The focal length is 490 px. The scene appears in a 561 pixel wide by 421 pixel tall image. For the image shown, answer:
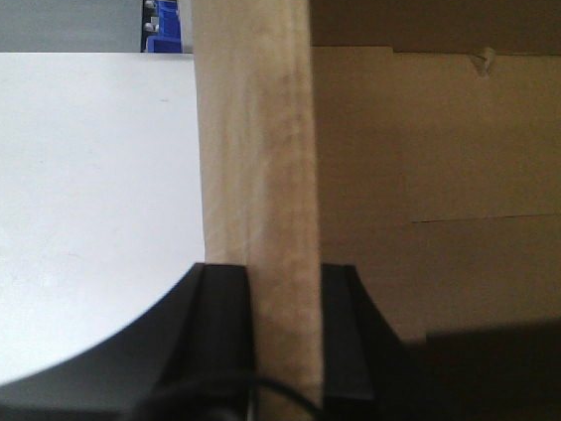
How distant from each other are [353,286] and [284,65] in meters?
0.047

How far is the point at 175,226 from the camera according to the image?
23.63 inches

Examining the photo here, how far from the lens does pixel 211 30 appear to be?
0.565ft

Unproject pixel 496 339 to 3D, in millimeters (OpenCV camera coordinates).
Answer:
(154, 91, 360)

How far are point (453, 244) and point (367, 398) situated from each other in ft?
1.048

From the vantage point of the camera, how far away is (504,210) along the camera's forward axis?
37.9cm

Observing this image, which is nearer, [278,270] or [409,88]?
[278,270]

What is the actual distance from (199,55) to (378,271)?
19.1 centimetres

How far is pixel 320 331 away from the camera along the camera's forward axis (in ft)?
0.265

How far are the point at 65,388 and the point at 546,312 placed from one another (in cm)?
38.5

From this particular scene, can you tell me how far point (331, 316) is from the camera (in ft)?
0.296

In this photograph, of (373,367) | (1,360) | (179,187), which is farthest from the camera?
(179,187)

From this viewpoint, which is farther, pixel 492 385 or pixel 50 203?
pixel 50 203

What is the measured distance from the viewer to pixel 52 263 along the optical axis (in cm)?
54.9

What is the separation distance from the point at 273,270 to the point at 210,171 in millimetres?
124

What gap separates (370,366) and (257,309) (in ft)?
0.078

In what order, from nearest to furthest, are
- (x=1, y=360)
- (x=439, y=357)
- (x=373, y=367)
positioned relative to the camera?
(x=373, y=367) < (x=439, y=357) < (x=1, y=360)

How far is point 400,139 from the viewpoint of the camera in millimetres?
370

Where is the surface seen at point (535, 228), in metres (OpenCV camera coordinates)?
(0.197, 0.014, 0.386)

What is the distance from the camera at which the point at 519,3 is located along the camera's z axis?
13.65 inches

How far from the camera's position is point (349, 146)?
36.3cm

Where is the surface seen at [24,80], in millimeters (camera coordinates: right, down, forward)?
(-375, -190, 696)

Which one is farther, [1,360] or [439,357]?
[1,360]
